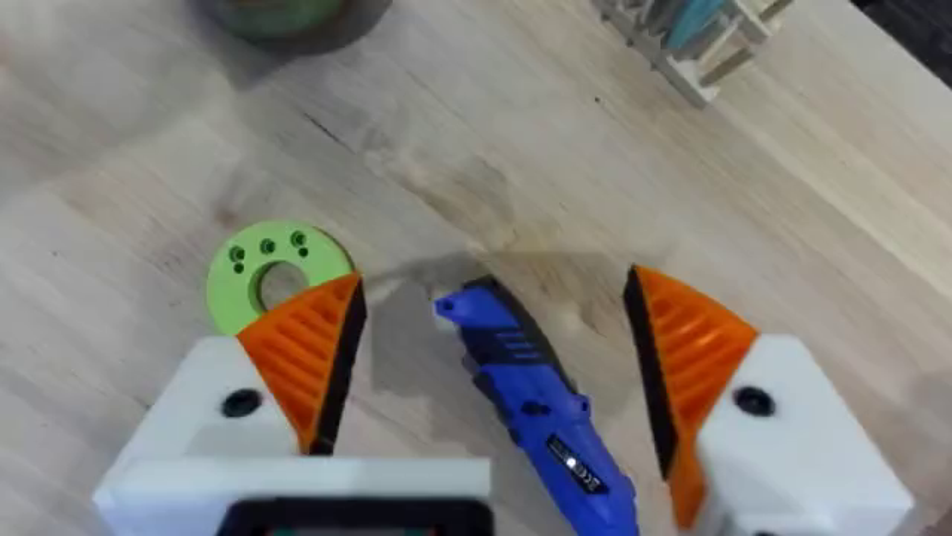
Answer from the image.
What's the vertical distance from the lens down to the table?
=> 37.7 centimeters
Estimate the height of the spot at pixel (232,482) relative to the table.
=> 29.4 centimeters
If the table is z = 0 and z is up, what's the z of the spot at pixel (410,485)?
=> 29.8 centimeters
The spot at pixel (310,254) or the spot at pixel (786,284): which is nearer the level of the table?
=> The spot at pixel (786,284)
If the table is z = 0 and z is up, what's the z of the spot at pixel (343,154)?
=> 0.0 centimeters
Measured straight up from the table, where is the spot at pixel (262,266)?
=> 1.9 centimeters
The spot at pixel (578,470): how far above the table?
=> 4.8 centimeters
